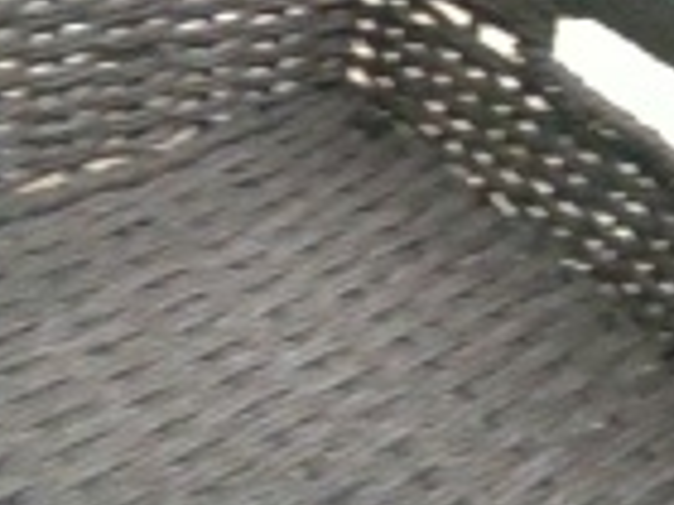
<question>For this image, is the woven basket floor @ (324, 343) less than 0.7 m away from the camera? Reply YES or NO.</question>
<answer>YES</answer>
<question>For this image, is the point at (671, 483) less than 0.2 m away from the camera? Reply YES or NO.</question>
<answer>NO</answer>
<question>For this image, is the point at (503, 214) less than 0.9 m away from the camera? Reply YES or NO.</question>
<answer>YES</answer>
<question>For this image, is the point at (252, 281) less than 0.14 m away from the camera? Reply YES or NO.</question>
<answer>NO</answer>
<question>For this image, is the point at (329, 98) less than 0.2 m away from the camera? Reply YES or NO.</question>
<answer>NO</answer>
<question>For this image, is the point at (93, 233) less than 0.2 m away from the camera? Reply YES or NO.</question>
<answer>NO</answer>
